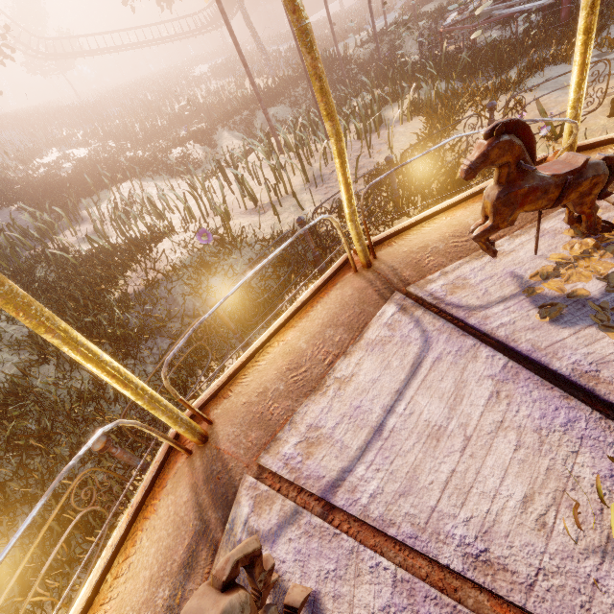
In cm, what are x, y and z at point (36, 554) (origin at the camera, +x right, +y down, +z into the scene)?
(-304, 279, 346)

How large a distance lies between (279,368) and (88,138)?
107 ft

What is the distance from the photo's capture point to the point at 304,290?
5949mm

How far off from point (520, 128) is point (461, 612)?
2.26 meters

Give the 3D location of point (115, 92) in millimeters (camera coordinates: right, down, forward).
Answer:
(-25736, -28832, 41281)

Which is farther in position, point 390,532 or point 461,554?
point 390,532

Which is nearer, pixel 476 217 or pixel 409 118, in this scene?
pixel 476 217

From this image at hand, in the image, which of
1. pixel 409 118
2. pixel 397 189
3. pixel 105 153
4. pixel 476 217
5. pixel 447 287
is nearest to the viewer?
pixel 447 287

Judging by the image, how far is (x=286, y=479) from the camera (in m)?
1.82

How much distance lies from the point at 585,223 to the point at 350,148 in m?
8.33

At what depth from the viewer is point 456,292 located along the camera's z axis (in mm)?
2289

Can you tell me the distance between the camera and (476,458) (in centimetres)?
152

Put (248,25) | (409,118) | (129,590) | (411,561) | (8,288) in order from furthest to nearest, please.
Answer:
(248,25)
(409,118)
(129,590)
(411,561)
(8,288)

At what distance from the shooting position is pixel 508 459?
1467mm

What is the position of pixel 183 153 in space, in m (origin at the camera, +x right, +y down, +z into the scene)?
(-6.42, -8.02, 15.99)

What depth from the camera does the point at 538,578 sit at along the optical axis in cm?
116

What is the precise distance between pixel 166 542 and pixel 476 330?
7.38 feet

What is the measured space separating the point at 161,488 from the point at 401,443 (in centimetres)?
153

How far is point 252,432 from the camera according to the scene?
81.1 inches

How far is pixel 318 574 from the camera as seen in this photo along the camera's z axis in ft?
4.62

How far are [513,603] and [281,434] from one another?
130 centimetres

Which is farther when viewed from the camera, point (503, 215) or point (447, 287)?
point (447, 287)

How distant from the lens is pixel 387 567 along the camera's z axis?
1329mm
